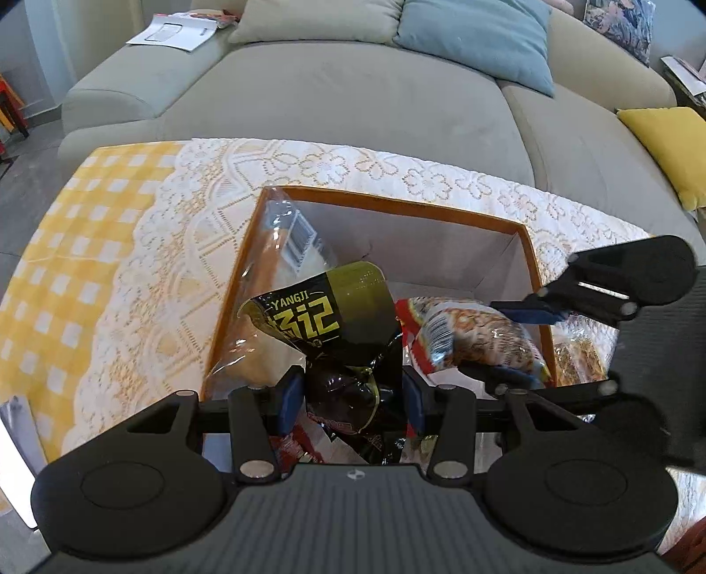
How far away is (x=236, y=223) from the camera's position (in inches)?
14.01

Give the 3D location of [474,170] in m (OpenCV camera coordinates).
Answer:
(0.188, -0.195, 0.467)

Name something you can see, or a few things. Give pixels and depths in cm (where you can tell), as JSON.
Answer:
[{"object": "barcode", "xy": [300, 240], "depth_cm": 22.8}, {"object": "pale Mimi snack packet", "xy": [477, 340], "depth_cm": 16.7}, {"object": "yellow checked cloth", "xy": [66, 247]}, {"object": "white lace cloth", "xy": [176, 264]}, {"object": "grey sofa", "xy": [353, 102], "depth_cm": 51.1}]

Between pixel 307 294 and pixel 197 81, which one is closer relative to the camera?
pixel 307 294

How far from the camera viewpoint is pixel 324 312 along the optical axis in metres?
0.13

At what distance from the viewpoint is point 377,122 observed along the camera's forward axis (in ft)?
1.60

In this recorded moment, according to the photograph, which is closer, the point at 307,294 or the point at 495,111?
the point at 307,294

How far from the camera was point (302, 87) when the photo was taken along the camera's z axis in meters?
0.52

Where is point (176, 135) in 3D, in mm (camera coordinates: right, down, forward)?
(-308, -276, 462)

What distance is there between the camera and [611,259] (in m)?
0.14

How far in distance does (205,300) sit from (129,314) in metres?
0.09

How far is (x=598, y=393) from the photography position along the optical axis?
0.11 meters

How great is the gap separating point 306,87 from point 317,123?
0.411 ft

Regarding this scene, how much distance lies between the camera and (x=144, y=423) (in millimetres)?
69

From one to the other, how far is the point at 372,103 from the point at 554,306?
50.1cm

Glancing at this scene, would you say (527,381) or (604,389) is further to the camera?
(527,381)

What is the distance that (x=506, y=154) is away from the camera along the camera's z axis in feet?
1.66

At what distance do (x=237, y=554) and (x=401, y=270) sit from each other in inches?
11.43
